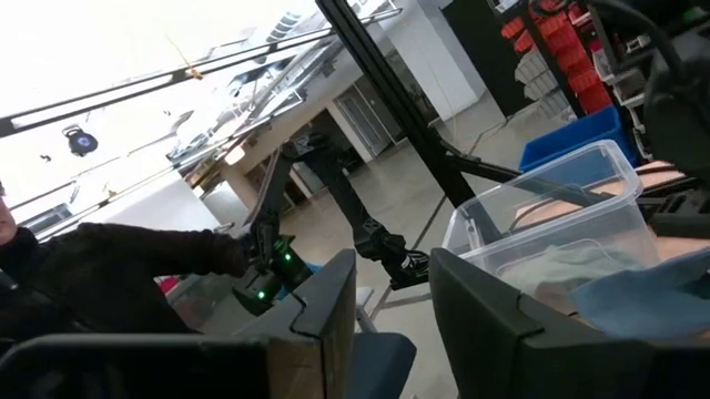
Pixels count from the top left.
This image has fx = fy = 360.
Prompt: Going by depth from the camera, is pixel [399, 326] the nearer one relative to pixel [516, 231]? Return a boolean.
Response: false

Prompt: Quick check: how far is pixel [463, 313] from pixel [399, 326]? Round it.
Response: The actual distance between pixel [463, 313] and pixel [399, 326] is close to 256 centimeters.

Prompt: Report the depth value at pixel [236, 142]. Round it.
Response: Pixel [236, 142] is at a depth of 526 centimeters.

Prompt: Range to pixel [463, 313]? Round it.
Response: In camera coordinates, pixel [463, 313] has a depth of 8 centimeters.

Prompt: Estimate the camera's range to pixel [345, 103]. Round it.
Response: Looking through the camera, pixel [345, 103] is about 562 centimeters away.

